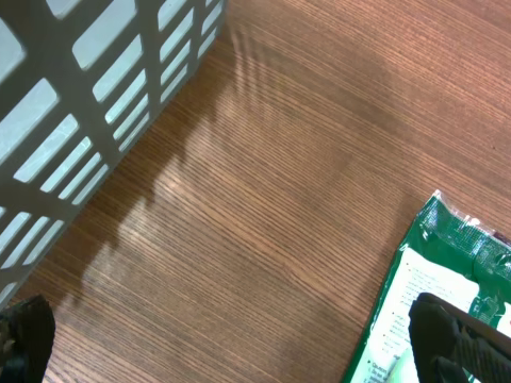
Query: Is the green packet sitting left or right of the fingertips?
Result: From what I can see, right.
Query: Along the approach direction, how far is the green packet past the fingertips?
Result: 118 millimetres.
